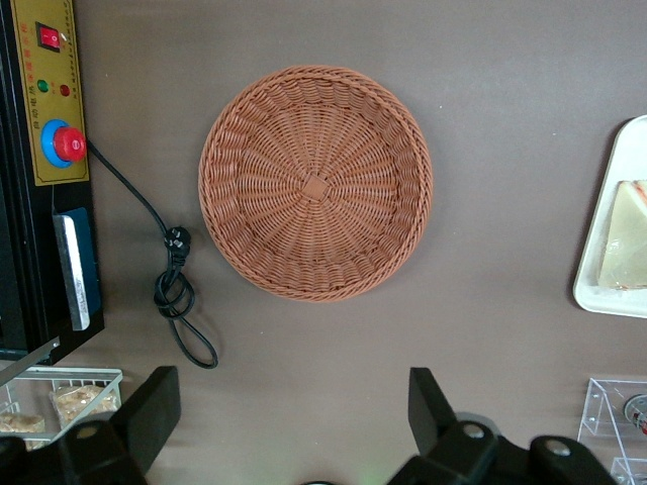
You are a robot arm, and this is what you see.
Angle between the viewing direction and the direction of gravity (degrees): 14
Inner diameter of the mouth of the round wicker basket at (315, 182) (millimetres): 273
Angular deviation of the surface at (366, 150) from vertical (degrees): 89
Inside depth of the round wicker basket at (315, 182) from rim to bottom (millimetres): 45
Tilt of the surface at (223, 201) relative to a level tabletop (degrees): 59
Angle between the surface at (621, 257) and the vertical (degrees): 84
